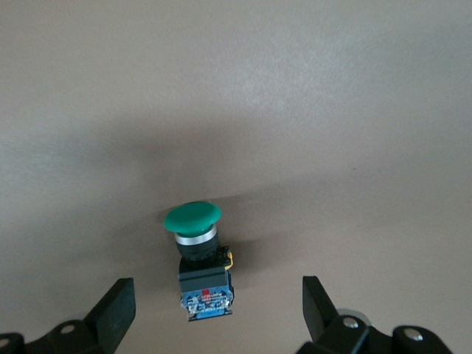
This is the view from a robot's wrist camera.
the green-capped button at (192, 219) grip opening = 3.9 cm
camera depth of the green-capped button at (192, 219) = 19.1 cm
